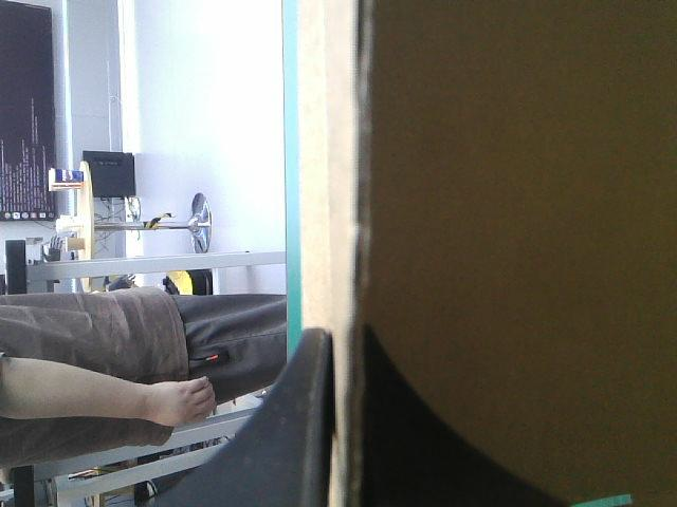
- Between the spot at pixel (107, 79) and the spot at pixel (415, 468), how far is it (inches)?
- 165.1 in
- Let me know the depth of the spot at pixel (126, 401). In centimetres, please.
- 86.0 cm
